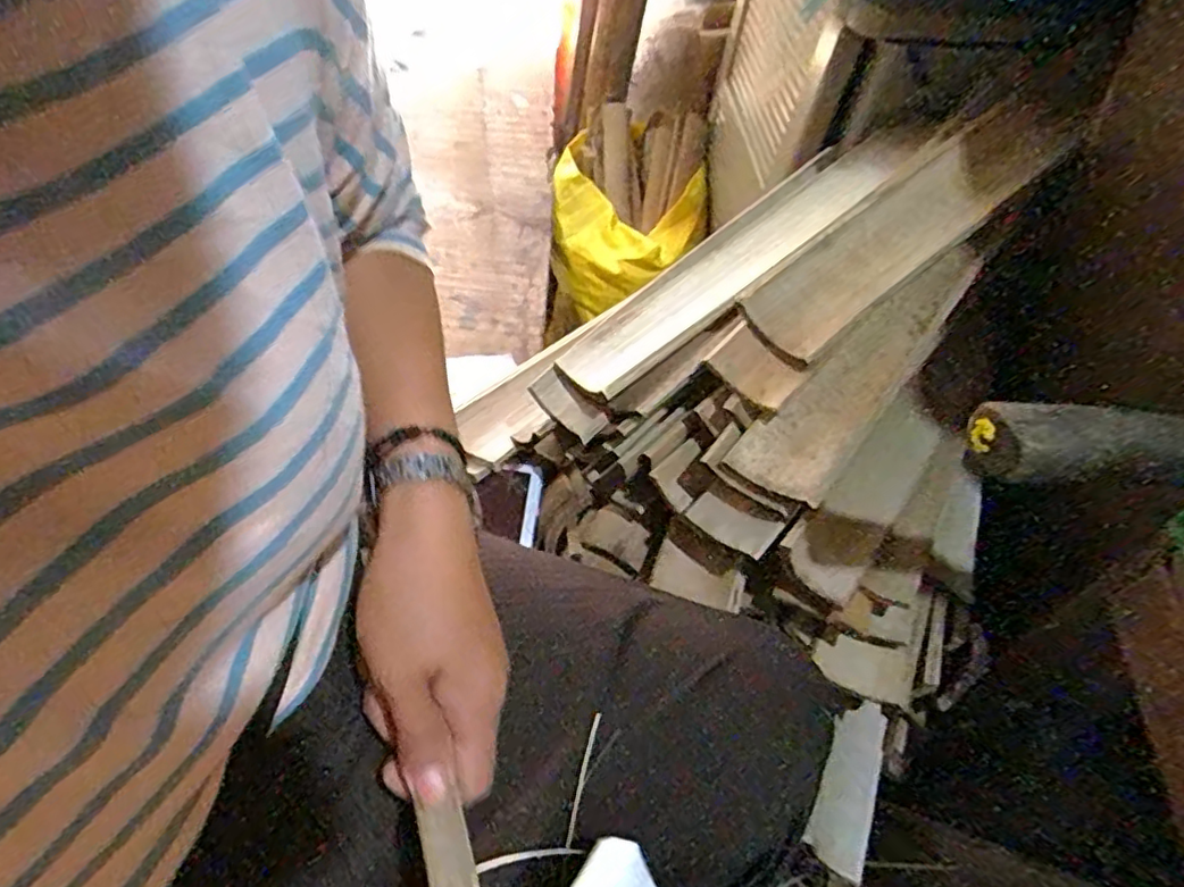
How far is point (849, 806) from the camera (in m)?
0.556
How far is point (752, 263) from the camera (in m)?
0.555
